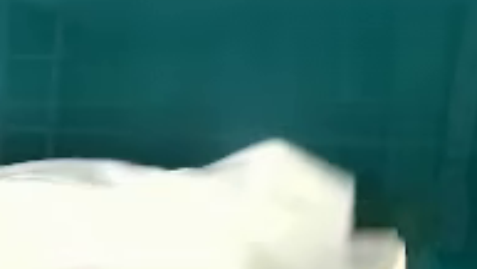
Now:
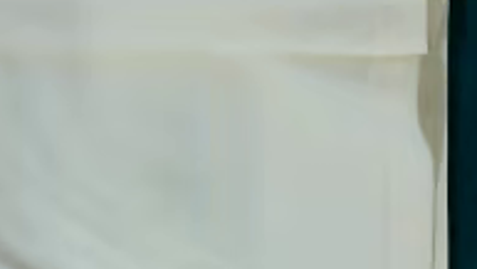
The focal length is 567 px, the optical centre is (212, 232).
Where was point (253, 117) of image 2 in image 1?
out of view
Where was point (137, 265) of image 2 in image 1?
out of view
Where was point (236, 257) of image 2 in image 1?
out of view
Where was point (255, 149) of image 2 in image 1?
out of view
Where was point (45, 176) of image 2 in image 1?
out of view
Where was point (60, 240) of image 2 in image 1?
out of view
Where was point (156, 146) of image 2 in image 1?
out of view
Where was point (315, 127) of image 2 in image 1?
out of view
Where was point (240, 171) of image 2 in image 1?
out of view
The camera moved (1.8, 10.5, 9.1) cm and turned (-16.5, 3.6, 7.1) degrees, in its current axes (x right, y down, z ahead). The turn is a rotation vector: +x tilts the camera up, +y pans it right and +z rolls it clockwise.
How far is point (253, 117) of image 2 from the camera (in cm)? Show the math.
In image 1: out of view, so can't triangulate
Estimated depth ≈ 28.3 cm
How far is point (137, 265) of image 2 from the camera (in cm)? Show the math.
In image 1: out of view, so can't triangulate
Estimated depth ≈ 33.6 cm
